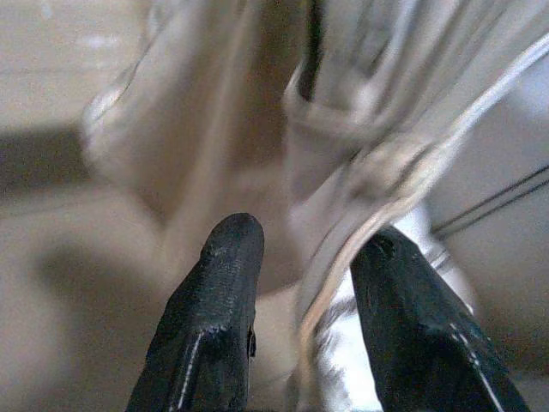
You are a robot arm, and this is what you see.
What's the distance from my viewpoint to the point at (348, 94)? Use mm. 92
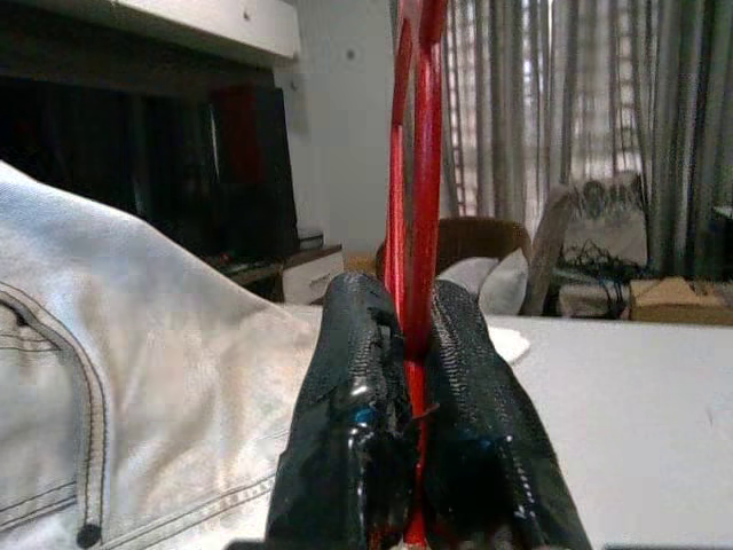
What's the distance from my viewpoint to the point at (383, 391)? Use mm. 61
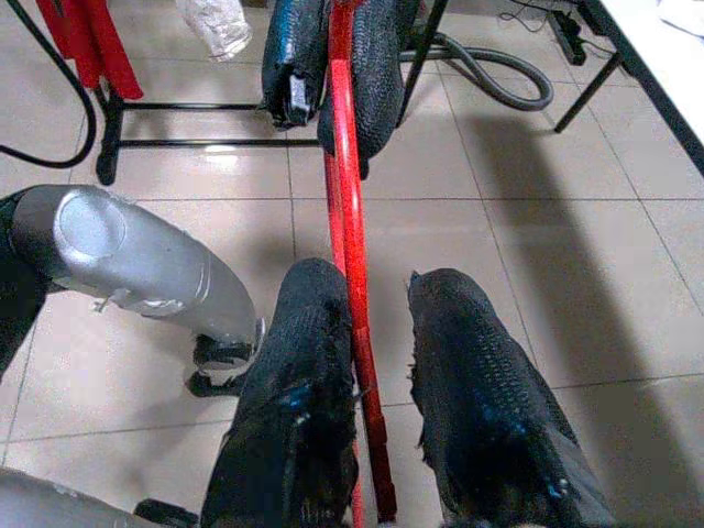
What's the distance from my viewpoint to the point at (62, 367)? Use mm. 847
